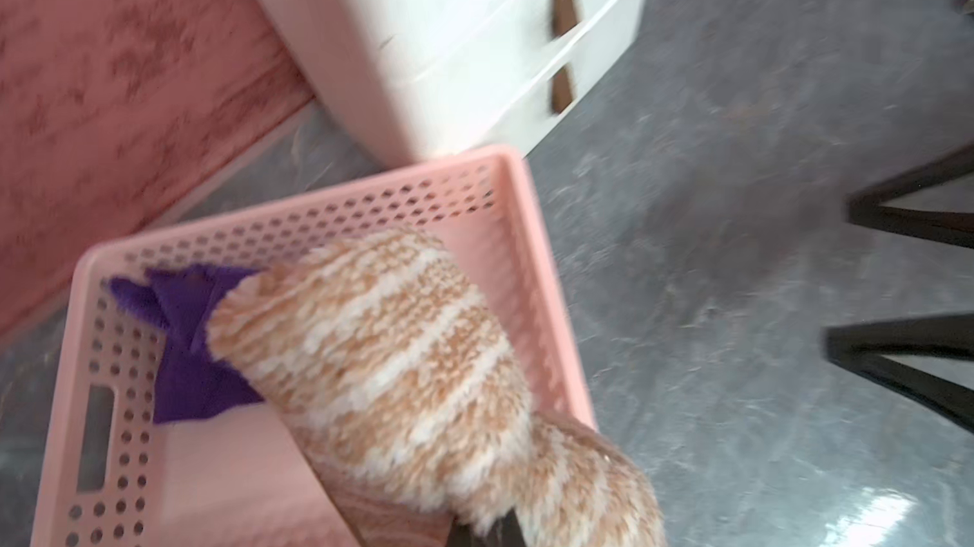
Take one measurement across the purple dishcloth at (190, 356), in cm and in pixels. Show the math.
Actual span ≈ 11.0 cm
Edges: (181, 270), (197, 419)
Span in the image = √((197 − 181)² + (419 − 270)²) = 150 px
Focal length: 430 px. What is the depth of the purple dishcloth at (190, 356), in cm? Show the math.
Distance from the camera = focal length × actual span / span in the image = 430 × 11.0 / 150 = 31.5 cm
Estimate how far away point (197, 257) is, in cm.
34.8
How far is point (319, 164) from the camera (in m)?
0.43
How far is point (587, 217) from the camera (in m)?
0.38
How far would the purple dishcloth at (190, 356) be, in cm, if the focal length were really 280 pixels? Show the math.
Distance from the camera = focal length × actual span / span in the image = 280 × 11.0 / 150 = 20.5 cm
